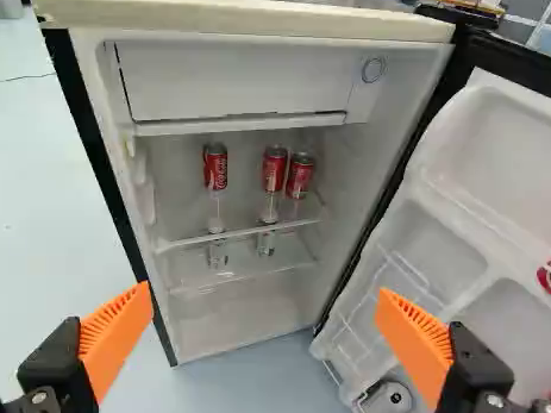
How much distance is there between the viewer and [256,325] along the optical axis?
79.9 centimetres

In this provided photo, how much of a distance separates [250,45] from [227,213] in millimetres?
429

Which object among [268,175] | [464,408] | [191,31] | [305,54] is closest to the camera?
[464,408]

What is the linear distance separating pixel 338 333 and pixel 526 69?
565mm

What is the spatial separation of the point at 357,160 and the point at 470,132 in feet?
0.714

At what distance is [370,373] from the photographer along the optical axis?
0.576 metres

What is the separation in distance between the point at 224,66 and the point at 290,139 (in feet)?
1.297

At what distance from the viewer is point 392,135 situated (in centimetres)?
47.9

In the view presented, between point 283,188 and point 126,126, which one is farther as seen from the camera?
point 283,188

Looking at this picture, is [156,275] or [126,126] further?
[156,275]

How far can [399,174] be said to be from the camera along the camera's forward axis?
488mm

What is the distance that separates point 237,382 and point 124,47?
0.750 metres

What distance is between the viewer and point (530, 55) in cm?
30.5

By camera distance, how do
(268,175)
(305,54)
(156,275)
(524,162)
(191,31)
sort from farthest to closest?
(268,175) > (156,275) > (305,54) > (524,162) > (191,31)

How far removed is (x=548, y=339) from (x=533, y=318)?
29mm

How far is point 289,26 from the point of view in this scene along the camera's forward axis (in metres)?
0.299

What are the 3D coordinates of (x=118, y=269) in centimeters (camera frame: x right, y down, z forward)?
(-52.1, 21.2, 92.0)

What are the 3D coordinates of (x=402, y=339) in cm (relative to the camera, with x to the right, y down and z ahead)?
(6.8, 7.1, 14.7)

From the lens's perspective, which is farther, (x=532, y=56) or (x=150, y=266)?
(x=150, y=266)

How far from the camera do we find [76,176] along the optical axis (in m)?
1.257

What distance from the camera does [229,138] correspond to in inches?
28.40

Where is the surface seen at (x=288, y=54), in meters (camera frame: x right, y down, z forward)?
(0.018, -0.201, 0.397)

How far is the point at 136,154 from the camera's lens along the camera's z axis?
0.456 m
